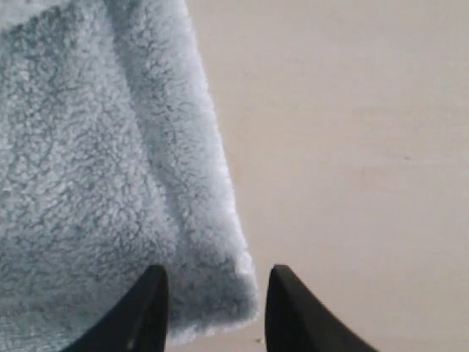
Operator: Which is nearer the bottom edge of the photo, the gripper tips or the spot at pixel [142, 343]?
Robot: The spot at pixel [142, 343]
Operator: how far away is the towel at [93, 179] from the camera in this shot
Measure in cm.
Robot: About 12.6 cm
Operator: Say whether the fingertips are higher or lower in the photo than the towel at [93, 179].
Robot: Lower
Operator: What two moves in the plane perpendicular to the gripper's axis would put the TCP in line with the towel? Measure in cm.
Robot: 3.8 cm to the left; 2.9 cm up
